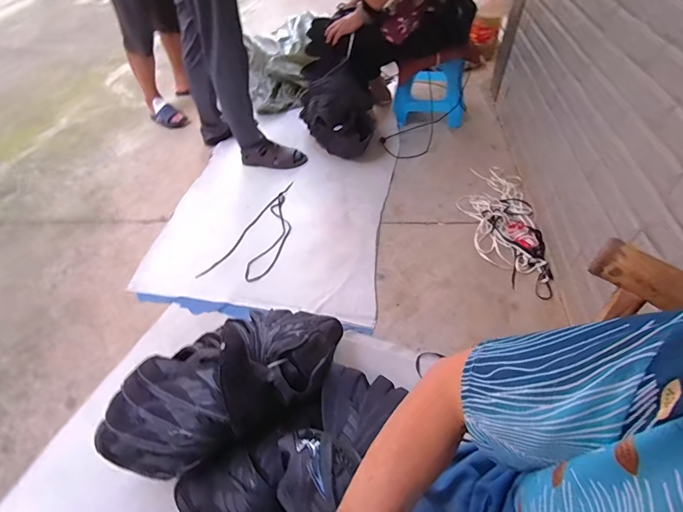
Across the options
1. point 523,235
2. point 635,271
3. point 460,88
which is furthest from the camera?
point 460,88

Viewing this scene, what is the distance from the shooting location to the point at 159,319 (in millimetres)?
1113

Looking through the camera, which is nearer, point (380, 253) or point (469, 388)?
point (469, 388)

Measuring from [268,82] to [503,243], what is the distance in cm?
155.8

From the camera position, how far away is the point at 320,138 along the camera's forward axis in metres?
1.66

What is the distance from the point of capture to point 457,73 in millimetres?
1609

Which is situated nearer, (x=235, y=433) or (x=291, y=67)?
(x=235, y=433)

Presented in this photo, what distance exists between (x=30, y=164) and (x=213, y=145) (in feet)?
2.98

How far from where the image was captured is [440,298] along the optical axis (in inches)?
42.98

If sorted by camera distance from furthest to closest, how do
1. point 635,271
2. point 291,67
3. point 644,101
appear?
point 291,67, point 644,101, point 635,271

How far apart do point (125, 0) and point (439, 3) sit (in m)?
1.34

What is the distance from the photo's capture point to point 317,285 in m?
1.15

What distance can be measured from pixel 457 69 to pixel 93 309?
161.9 centimetres

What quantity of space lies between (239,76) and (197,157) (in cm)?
44.1

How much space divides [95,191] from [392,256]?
133.8cm

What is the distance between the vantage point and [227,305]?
1109mm

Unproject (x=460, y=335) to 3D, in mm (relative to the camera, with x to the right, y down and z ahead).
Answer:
(315, 211, 1004)

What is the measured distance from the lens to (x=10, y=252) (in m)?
1.39

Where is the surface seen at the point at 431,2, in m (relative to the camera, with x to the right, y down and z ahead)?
(0.333, -0.944, 1.414)

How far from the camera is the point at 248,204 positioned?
1.41m

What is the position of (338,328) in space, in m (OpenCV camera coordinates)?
(-0.006, 0.176, 0.921)

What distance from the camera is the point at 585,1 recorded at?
3.604 ft

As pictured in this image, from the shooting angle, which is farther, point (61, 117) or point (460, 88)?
point (61, 117)
